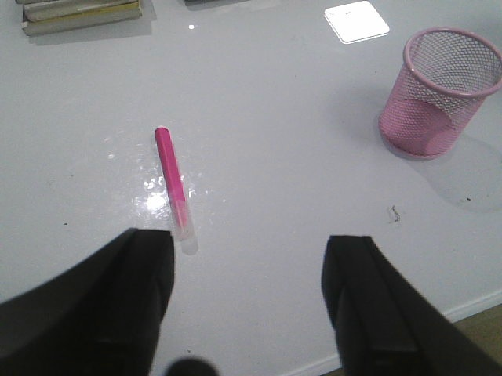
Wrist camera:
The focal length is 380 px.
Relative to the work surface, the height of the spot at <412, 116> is 0.052 m.
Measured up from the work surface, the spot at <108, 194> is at 0.000 m.
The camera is 0.337 m above the work surface.
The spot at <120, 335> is 0.257 m above the work surface.
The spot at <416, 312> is 0.253 m above the work surface.
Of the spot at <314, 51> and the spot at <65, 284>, the spot at <65, 284> is higher.
